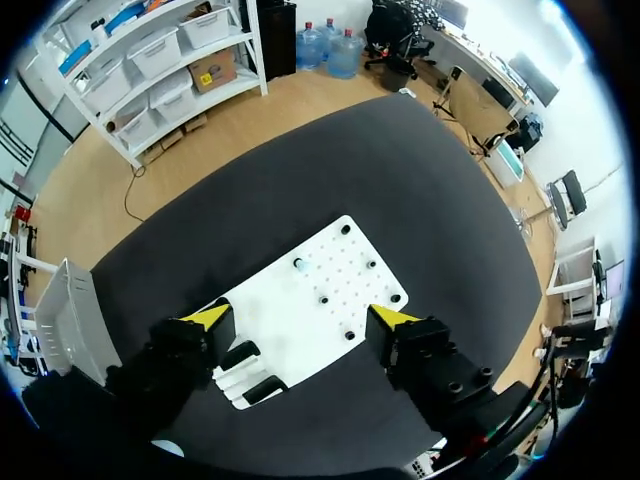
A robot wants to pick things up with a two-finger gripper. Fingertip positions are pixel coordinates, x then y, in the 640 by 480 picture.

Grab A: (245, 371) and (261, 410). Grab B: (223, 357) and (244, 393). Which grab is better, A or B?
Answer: A

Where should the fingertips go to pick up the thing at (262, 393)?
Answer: [[257, 374], [277, 397]]

